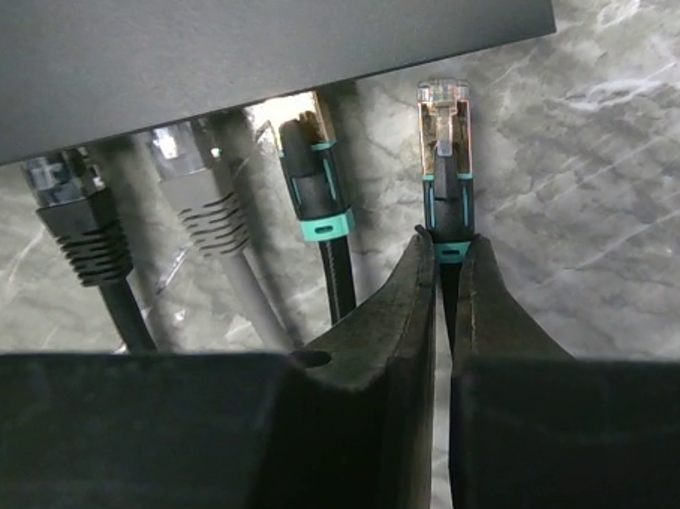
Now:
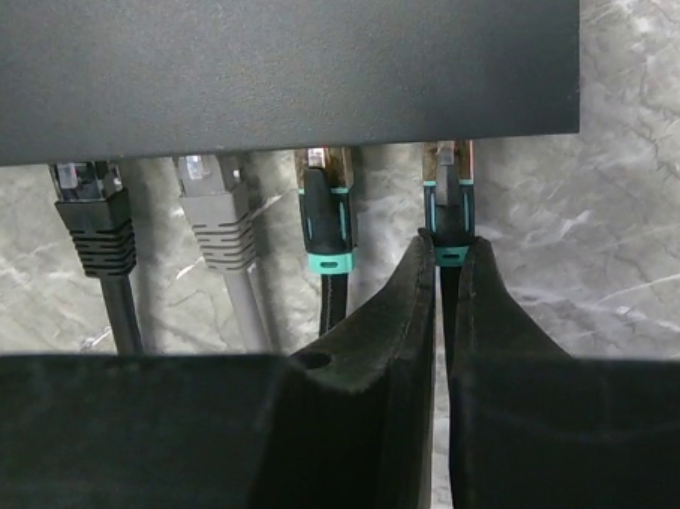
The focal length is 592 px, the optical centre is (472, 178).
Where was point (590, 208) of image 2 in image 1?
out of view
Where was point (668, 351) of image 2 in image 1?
out of view
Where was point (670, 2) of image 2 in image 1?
out of view
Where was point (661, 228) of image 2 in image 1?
out of view
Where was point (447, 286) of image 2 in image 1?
on the gripper
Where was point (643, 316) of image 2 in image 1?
out of view
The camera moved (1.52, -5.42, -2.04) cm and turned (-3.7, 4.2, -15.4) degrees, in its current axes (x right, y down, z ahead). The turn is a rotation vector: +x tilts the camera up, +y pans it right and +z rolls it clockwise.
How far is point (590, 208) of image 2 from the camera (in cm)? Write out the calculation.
Match in image 1: out of view, so can't triangulate
Estimated depth ≈ 15.5 cm
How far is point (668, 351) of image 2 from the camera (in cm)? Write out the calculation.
Match in image 1: out of view, so can't triangulate
Estimated depth ≈ 16.9 cm
